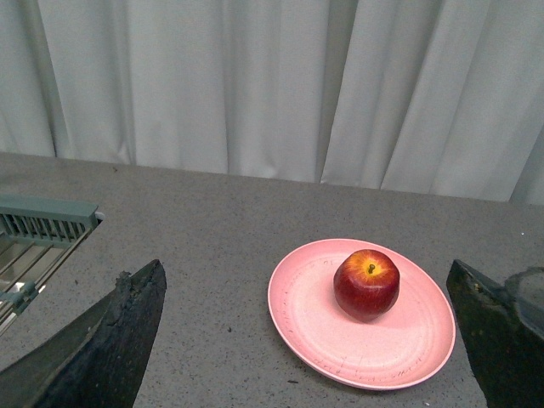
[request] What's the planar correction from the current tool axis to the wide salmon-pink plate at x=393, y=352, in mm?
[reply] The gripper should go 131mm right and 271mm down.
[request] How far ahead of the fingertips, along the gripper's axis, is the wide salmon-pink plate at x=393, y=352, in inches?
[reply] Around 7in to go.
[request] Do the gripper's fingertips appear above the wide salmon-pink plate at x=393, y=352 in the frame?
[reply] Yes.
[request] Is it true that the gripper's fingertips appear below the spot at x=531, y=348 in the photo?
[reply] No.
